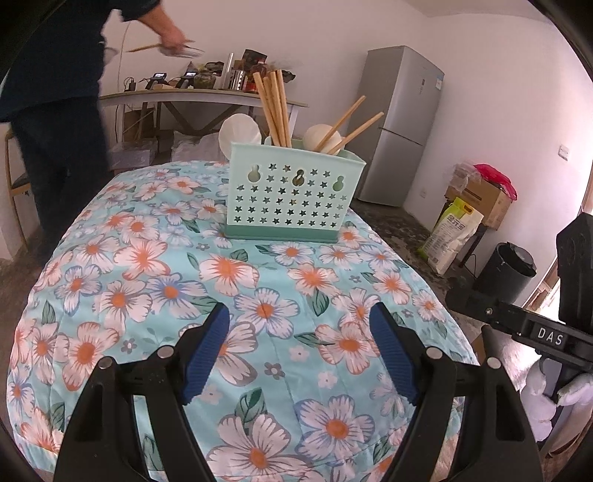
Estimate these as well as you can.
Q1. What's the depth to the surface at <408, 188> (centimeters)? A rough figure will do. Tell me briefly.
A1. Roughly 212 cm.

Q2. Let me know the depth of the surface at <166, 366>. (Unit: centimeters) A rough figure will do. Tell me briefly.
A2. It's 6 cm away.

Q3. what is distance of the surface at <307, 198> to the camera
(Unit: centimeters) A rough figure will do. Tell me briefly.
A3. Roughly 31 cm.

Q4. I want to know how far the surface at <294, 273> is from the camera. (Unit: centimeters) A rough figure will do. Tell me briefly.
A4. Roughly 28 cm.

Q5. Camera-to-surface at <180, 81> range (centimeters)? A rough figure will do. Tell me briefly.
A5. Roughly 93 cm.

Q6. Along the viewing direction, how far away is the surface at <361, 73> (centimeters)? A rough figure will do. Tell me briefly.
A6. About 177 cm from the camera.

